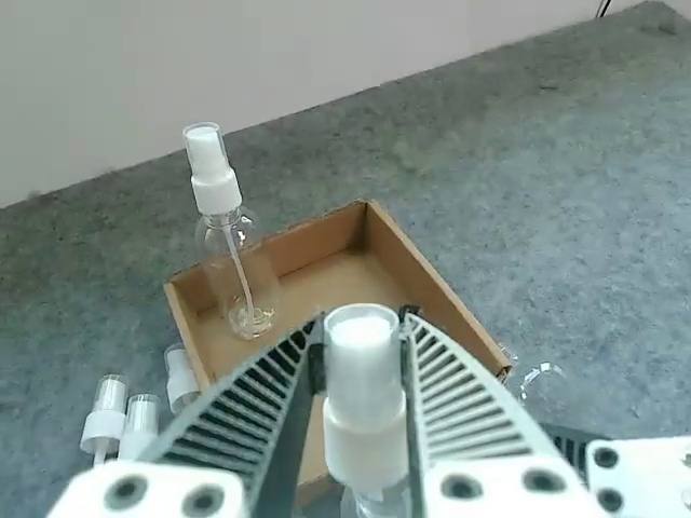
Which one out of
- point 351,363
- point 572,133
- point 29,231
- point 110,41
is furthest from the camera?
point 572,133

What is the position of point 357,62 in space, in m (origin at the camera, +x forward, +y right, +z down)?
(0.533, 0.014, -0.214)

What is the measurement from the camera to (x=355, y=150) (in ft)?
1.606

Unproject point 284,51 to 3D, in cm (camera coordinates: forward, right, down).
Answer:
(48.8, -6.0, -20.6)

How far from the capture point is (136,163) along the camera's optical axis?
19.53 inches

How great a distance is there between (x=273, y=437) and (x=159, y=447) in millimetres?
21

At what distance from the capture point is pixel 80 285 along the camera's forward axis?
0.400 m

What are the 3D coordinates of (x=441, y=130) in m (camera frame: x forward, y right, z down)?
(0.502, 0.099, -0.132)

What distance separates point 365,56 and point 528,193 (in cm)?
23.5

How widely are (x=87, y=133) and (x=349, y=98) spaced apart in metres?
0.268

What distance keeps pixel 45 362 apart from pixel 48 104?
0.224m

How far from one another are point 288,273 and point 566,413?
22.3 cm

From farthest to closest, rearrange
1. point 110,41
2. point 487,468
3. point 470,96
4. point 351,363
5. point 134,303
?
point 470,96
point 110,41
point 134,303
point 351,363
point 487,468

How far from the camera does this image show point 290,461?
0.339 feet

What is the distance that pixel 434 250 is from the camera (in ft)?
1.316

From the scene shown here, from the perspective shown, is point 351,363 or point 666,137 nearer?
point 351,363

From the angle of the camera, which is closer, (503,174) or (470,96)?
(503,174)

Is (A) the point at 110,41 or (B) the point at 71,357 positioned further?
(A) the point at 110,41

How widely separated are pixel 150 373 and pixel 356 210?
0.196 meters

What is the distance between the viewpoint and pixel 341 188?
45.4 centimetres

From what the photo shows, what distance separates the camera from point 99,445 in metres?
0.310

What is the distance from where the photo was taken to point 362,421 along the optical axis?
13.1 cm

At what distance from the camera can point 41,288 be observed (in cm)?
40.1
